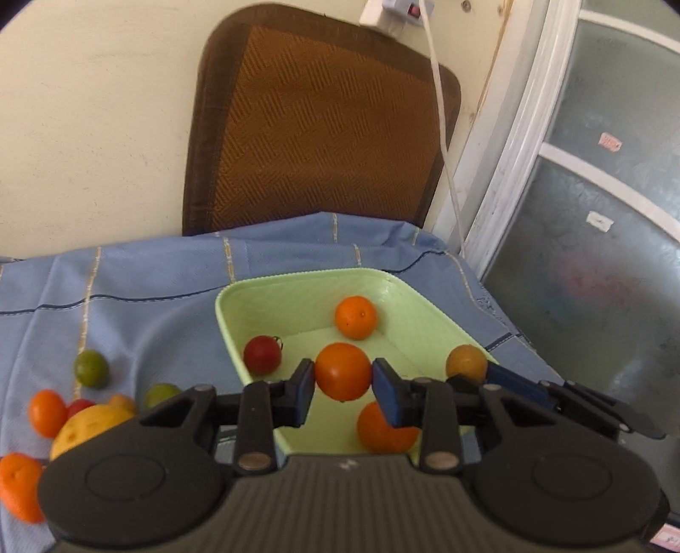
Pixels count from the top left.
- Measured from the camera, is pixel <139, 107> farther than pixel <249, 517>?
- Yes
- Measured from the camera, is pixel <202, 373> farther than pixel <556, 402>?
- Yes
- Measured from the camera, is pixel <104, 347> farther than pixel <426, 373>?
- No
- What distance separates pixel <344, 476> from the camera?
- 56mm
